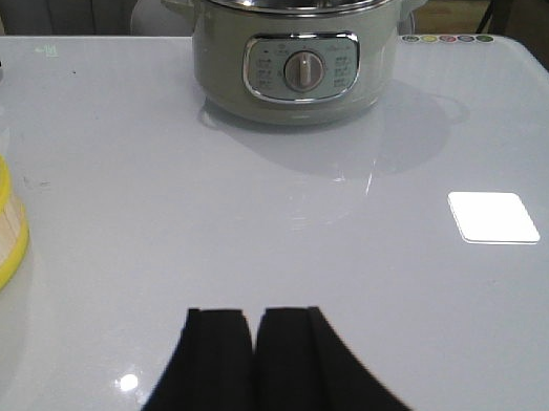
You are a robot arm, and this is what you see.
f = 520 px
How far is point (424, 339) from me, looking through this camera (cm)? Reply in plain English.
Point (424, 339) sits 38.3 cm from the camera.
How far away does point (183, 302) sit from the point where this was shot (cm)? Reply in plain English.
The scene depth at point (183, 302) is 40.2 cm.
Now determine: point (318, 124) or point (354, 311), which is farther from the camera? Reply in plain English.
Between point (318, 124) and point (354, 311), the greater distance from the camera belongs to point (318, 124).
Order point (296, 258) and point (300, 359) by distance to the camera: which is closest? Reply in plain English.
Looking at point (296, 258) and point (300, 359), the camera sits closer to point (300, 359).
Tell me the distance between the camera and point (16, 88). (in cm) Reply in plain English.
Point (16, 88) lies at roughly 68.1 cm from the camera.
What is the Euclidean distance between point (183, 302) and point (318, 124) (cm)? Reply in plain English.
Measured in 3D, the distance from point (183, 302) to point (318, 124) is 30.6 cm.
